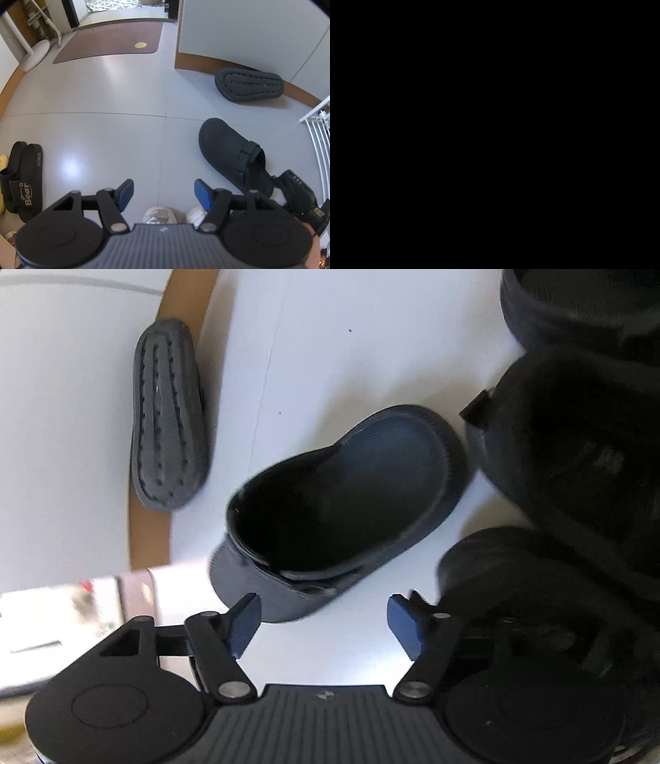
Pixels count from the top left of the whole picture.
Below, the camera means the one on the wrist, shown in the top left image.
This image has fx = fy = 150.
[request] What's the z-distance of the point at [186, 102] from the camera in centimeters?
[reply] The depth is 48.3 centimeters.
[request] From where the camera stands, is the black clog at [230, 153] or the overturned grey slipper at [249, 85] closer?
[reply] That's the black clog.
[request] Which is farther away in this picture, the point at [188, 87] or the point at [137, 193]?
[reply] The point at [188, 87] is further.
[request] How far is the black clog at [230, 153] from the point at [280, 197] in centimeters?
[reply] approx 27.3 centimeters
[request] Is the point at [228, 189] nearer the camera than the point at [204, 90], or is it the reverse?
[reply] The point at [228, 189], by the look of it.
